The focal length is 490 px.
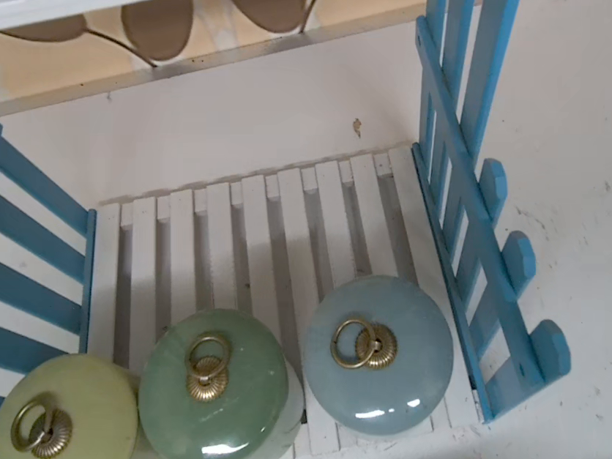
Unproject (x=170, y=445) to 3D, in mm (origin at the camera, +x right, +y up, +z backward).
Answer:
(-68, -103, -255)

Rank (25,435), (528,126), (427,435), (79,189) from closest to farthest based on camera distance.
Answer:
(25,435) → (427,435) → (528,126) → (79,189)

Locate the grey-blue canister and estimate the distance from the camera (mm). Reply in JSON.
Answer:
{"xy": [376, 364], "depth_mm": 252}

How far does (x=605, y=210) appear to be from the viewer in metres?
0.392

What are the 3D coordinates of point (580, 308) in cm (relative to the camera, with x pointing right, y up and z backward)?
(21.0, -5.6, -36.1)

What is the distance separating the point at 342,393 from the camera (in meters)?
0.252

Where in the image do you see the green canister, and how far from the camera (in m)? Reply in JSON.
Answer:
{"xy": [215, 394], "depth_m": 0.259}

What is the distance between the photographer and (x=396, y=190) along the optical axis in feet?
1.379

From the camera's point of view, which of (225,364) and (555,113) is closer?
(225,364)

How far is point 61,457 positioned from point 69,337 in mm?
169

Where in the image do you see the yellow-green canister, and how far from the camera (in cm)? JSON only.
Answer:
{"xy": [61, 423], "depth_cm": 25.9}

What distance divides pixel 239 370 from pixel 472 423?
0.175 metres

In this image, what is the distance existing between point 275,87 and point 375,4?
0.129 meters

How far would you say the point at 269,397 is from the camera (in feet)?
0.859

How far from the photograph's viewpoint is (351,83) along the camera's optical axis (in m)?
0.488

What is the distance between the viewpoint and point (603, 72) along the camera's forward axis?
0.451 metres

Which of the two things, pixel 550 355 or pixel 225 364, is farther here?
pixel 225 364

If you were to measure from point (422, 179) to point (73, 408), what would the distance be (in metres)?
0.296

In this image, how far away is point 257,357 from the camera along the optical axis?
267mm

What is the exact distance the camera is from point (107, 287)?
0.419 m
